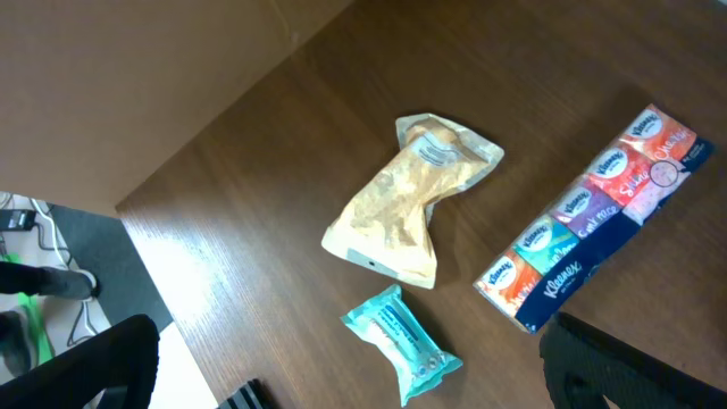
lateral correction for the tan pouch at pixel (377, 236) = right
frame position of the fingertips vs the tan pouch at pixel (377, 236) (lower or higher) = lower
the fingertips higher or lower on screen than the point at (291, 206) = lower
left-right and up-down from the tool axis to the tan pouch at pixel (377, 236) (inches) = 1 right, 6 down
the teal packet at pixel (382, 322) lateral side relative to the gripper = right
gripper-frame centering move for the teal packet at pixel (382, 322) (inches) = 1 right, 9 down
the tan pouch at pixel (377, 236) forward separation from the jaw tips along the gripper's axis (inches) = 12
